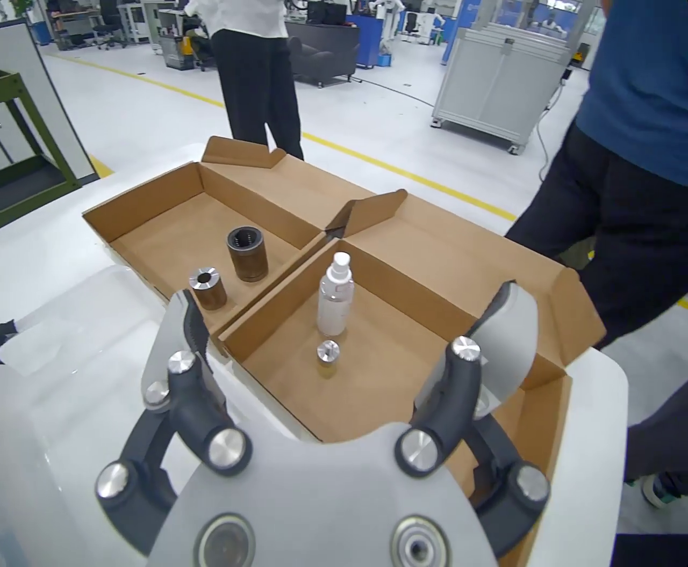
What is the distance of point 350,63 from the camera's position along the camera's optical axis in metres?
3.350

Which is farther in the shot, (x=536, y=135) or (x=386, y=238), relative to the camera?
(x=536, y=135)

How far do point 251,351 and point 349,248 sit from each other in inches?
7.51

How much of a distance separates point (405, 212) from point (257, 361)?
38.8cm

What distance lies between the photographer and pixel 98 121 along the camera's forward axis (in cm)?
215.2

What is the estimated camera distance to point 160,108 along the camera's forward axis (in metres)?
2.415

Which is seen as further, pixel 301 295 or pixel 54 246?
pixel 54 246

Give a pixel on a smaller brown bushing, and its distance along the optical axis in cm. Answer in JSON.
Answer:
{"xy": [207, 288], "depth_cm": 32.9}

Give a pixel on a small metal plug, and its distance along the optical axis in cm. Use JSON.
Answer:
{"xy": [328, 353], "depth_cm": 28.7}

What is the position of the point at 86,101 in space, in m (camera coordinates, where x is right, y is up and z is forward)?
(-2.560, 1.817, 2.460)

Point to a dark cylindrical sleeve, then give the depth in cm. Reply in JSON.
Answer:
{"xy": [245, 254], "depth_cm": 35.1}

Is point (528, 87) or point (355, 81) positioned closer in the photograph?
point (528, 87)

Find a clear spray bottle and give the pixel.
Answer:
(336, 297)

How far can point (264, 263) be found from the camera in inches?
15.31

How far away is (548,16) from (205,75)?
12.754 feet

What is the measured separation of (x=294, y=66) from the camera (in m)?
3.121

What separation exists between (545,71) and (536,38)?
0.867 feet

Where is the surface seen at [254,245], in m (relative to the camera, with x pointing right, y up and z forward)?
(-0.108, 0.040, 0.352)

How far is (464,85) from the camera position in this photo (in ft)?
7.587

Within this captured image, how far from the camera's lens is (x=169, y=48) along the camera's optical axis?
319.5 cm

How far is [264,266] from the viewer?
1.275 ft
